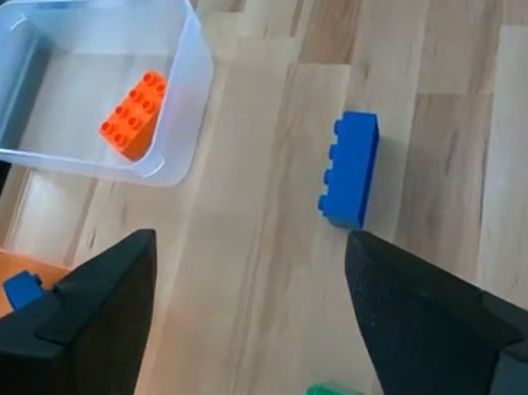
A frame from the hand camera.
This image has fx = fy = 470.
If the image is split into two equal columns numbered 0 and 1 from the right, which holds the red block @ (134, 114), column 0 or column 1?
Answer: column 1
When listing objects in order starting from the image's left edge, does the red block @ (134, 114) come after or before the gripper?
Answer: before
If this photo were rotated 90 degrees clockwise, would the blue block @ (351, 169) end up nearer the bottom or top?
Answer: bottom
